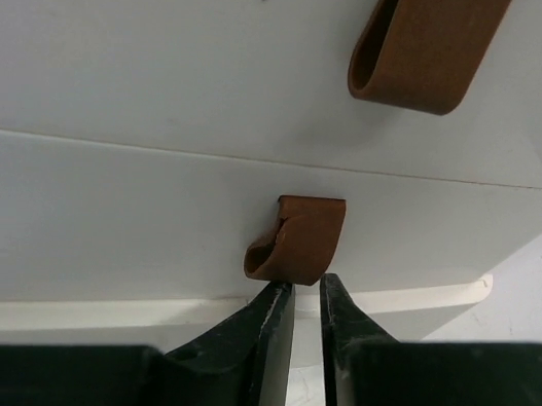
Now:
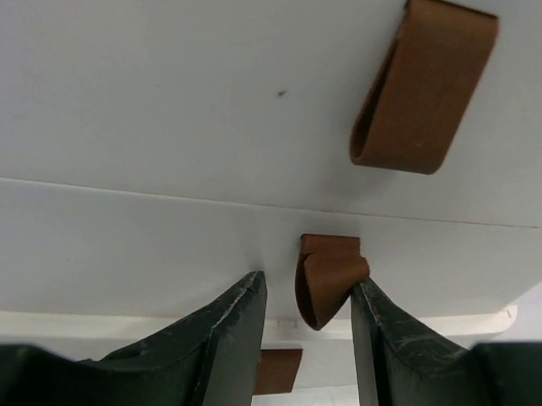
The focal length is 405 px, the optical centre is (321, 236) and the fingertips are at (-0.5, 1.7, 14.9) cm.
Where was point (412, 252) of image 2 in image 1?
[399, 216]
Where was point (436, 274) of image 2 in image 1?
[420, 242]
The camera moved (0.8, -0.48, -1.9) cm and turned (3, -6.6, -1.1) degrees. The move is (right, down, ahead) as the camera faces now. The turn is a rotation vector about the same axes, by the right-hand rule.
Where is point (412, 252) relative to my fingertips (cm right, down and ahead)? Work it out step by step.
Same point in image 1: (399, 216)
Lens distortion: small
Without the rotation = (399, 216) rotated by (-3, 6.6, 1.1) degrees = (449, 239)
Disparity in x = 449 - 412 = 37 px
Pixels from centre = 449 - 321 = 128 px
Depth = (focal length * move right - pixels from centre * move ahead) / disparity = (405 * 0.8 - 128 * (-1.9)) / 37 = (324 - (-243.2)) / 37 = 567.2 / 37 = 15.3 cm
Right of the camera = (x - centre x) * depth / focal length = (412 - 321) * 15.3 / 405 = 3.4 cm
Down from the camera = (y - centre y) * depth / focal length = (252 - 236) * 15.3 / 405 = 0.6 cm
Offset = (right, down, depth) - fingertips = (3.4, 0.6, 15.3) - (-0.5, 1.7, 14.9) = (3.9, -1.1, 0.4) cm
Would the fingertips close on that exact spot? maybe
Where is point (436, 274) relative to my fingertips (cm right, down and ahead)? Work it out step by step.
Same point in image 1: (420, 242)
Lens distortion: small
Without the rotation = (420, 242) rotated by (-3, 6.6, 1.1) degrees = (471, 266)
Disparity in x = 471 - 436 = 35 px
Pixels from centre = 471 - 321 = 150 px
Depth = (focal length * move right - pixels from centre * move ahead) / disparity = (405 * 0.8 - 150 * (-1.9)) / 35 = (324 - (-285)) / 35 = 609 / 35 = 17.4 cm
Right of the camera = (x - centre x) * depth / focal length = (436 - 321) * 17.4 / 405 = 4.9 cm
Down from the camera = (y - centre y) * depth / focal length = (274 - 236) * 17.4 / 405 = 1.6 cm
Offset = (right, down, depth) - fingertips = (4.9, 1.6, 17.4) - (-0.5, 1.7, 14.9) = (5.4, -0.1, 2.5) cm
Would the fingertips close on that exact spot? no
